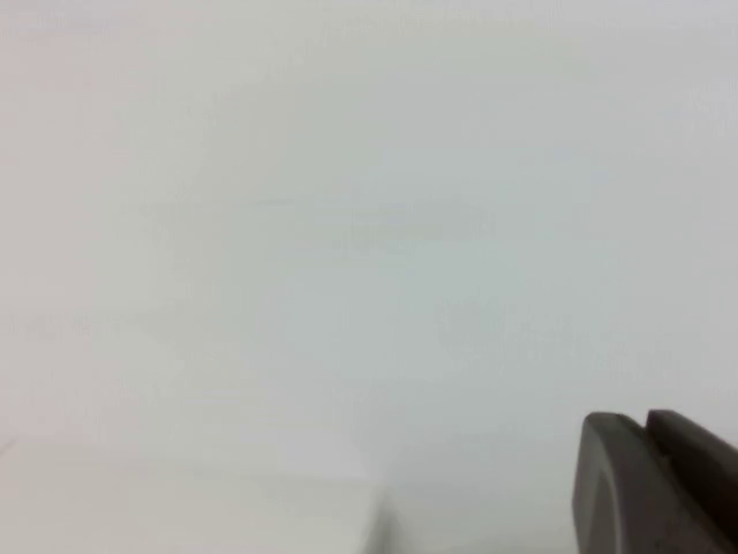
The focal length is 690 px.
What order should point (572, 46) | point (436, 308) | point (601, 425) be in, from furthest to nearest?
point (436, 308) → point (572, 46) → point (601, 425)

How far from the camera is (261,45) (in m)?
0.473

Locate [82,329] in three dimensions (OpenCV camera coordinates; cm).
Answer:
(-25.5, 3.8, 63.3)

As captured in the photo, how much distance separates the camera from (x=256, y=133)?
1.649 feet

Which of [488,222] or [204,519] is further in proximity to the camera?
[204,519]

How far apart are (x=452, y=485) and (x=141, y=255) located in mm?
324

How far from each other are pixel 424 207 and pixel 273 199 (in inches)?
4.65

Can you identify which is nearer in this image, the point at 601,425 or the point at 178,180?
the point at 601,425

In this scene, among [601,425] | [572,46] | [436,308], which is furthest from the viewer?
[436,308]

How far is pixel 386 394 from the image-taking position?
56.4cm

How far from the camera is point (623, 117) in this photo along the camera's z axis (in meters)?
0.411

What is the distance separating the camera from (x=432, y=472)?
1.934 feet

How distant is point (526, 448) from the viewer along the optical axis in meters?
0.550

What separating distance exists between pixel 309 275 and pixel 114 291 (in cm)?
18.6

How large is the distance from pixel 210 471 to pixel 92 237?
0.803ft

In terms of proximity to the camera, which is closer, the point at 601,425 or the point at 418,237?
the point at 601,425

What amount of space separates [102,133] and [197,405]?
24.9 cm

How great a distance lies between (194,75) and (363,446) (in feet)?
1.069

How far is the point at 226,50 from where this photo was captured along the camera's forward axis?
0.482m

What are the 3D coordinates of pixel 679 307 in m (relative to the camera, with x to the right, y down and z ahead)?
(0.204, 0.013, 0.454)

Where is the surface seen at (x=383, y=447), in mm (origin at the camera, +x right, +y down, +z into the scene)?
(16, 136, 592)

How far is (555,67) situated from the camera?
41.9 centimetres

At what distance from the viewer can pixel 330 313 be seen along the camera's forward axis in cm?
54.7
